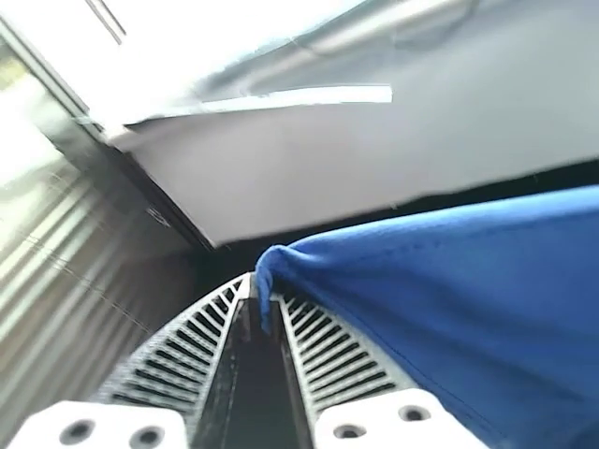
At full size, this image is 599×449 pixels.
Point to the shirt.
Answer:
(468, 308)

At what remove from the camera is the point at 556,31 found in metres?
0.41

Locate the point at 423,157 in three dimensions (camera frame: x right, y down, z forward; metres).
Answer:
(0.170, -0.078, 0.541)

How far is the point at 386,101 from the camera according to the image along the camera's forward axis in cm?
49.8

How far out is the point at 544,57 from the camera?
1.407 ft

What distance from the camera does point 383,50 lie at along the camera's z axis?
459 millimetres

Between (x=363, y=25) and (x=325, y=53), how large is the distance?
0.163 ft

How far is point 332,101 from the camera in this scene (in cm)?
51.2

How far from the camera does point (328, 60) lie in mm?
481

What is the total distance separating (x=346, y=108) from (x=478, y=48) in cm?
15.2

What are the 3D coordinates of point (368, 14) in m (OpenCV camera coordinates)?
(0.083, -0.216, 0.451)

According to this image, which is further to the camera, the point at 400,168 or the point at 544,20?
the point at 400,168

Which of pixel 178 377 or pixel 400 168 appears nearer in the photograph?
pixel 178 377

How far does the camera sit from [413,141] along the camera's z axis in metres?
0.53

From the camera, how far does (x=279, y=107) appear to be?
531 mm

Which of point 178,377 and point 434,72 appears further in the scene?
point 434,72

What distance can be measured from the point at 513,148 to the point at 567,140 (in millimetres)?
54

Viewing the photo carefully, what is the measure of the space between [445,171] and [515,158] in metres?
0.08
